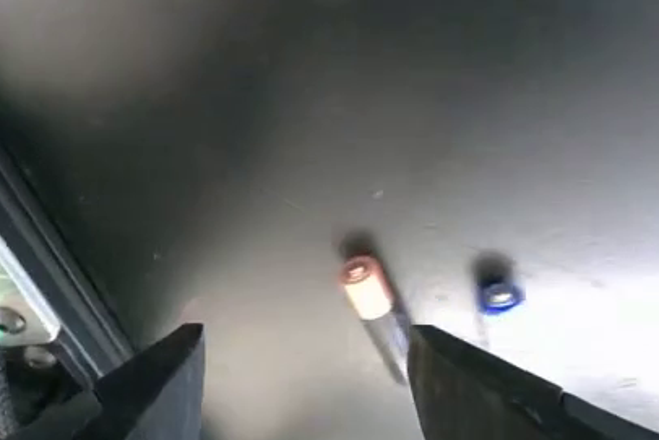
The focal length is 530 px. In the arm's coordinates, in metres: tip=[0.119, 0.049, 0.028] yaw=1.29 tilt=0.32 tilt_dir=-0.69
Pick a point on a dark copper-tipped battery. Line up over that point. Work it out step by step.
Dark copper-tipped battery: at (362, 278)
Where the gripper would land: (314, 251)
Gap right in the picture ~ 0.013 m
Gap up in the picture ~ -0.004 m
Picture right, in the arm's axes = (cos(yaw), sin(yaw)) = (cos(1.29), sin(1.29)) = (0.277, 0.961)
Picture up, in the arm's axes = (-sin(yaw), cos(yaw)) = (-0.961, 0.277)
Move = gap right * picture right + gap up * picture up = 0.013 * (0.277, 0.961) + (-0.004) * (-0.961, 0.277) = (0.007, 0.011) m
Goal = tip + move = (0.119, 0.049) + (0.007, 0.011) = (0.126, 0.060) m
Length of the move = sqrt(0.007**2 + 0.011**2) = 0.013 m
Already lined up (within 0.02 m)? 0.013 < 0.02, so yes
